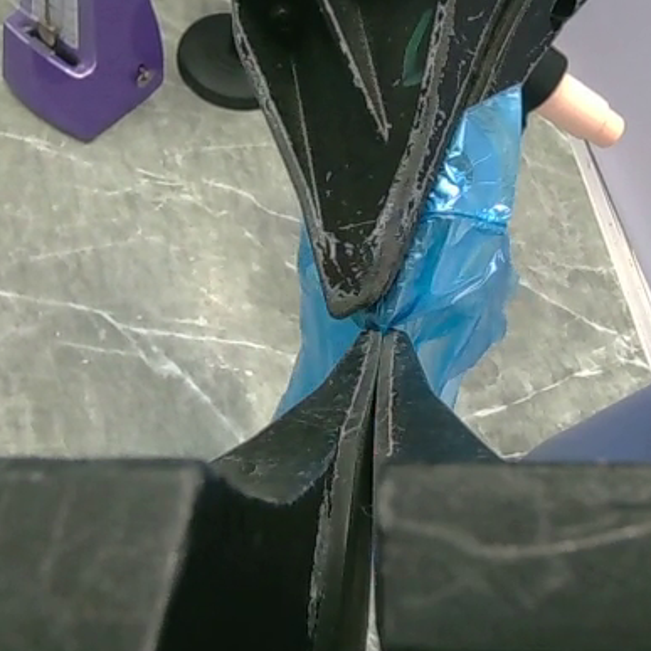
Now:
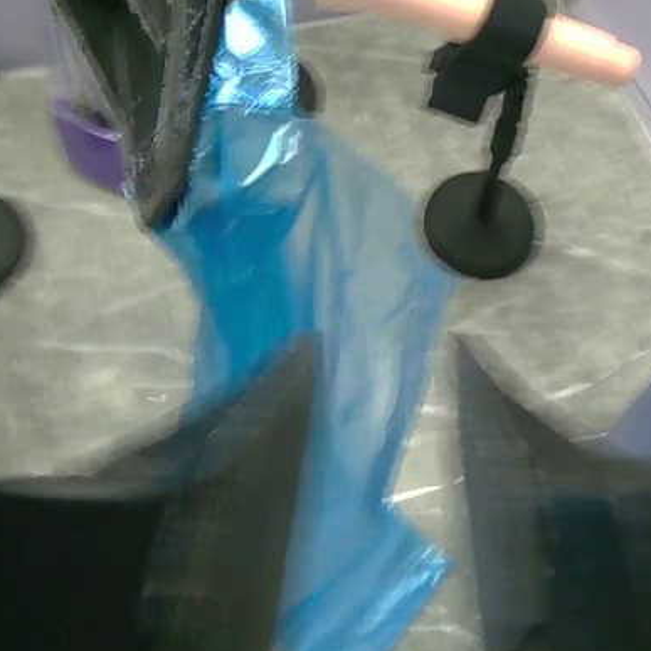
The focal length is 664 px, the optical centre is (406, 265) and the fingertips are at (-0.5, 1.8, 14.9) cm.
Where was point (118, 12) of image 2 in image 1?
[296, 55]
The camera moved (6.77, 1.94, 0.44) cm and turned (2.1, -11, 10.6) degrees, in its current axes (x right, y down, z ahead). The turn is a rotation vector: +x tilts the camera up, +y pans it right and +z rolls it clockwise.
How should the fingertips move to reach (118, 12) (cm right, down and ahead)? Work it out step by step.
Same point in image 1: (296, 55)
Lens distortion: small
Without the rotation = (296, 55) rotated by (-2.1, 11, -10.6) degrees = (391, 96)
Shift in x = 391 - 118 = 273 px
Pixels from centre = 391 - 406 = -15 px
Depth = (focal length · move right - pixels from centre · move ahead) / shift = (664 · 6.77 - (-15) · 0.44) / 273 = (4495.28 - (-6.6)) / 273 = 4501.88 / 273 = 16.5 cm
Right of the camera = (x - centre x) · depth / focal length = (118 - 406) · 16.5 / 664 = -7.2 cm
Down from the camera = (y - centre y) · depth / focal length = (12 - 265) · 16.5 / 664 = -6.3 cm
Offset = (right, down, depth) - fingertips = (-7.2, -6.3, 16.5) - (-0.5, 1.8, 14.9) = (-6.7, -8.1, 1.6) cm
Would closing now pinch that exact spot? no
